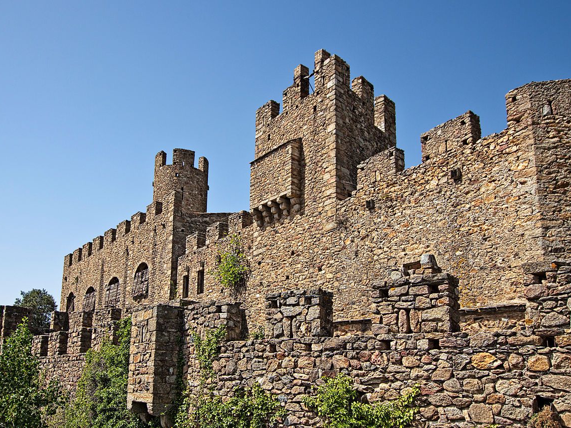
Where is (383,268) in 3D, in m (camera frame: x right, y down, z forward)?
(2.54, 1.41, 15.09)

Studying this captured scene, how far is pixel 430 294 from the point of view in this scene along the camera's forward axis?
7.97 m

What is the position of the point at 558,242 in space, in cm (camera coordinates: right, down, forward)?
(555, 57, 1186)

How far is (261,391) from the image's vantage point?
946 cm

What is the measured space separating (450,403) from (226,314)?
4.52m

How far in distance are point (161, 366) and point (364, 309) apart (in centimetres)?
596

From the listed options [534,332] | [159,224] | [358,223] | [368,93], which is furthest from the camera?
[159,224]

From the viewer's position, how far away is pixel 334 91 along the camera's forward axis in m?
17.9

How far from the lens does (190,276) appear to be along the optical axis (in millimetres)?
23503

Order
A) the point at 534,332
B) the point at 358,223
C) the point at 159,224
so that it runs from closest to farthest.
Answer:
the point at 534,332
the point at 358,223
the point at 159,224

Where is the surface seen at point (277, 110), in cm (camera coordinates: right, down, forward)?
(-28, -365, 2039)

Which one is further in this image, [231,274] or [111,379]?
[231,274]

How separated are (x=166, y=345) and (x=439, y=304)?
5.72m

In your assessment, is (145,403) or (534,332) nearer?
(534,332)

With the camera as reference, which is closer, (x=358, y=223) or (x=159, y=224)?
(x=358, y=223)

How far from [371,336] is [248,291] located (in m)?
11.4

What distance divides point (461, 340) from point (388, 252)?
781 cm

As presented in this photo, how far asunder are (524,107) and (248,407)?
876cm

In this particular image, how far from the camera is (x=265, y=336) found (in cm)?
975

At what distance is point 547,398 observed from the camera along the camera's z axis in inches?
261

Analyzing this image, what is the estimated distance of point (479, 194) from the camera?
13.4m

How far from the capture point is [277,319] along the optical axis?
31.7ft

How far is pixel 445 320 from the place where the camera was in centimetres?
769
